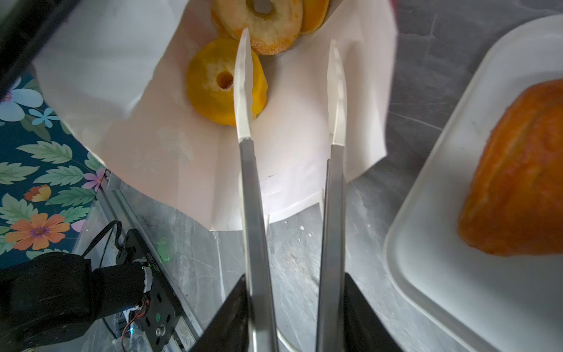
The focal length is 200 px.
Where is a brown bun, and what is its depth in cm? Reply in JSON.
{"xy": [518, 170], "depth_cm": 12.1}
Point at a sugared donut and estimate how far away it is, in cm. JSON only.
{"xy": [274, 30], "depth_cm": 17.1}
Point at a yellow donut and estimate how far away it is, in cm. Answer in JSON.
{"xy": [210, 91], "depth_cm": 17.7}
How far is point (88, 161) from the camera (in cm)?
46.9
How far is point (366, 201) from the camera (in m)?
0.192
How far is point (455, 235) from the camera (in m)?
0.154
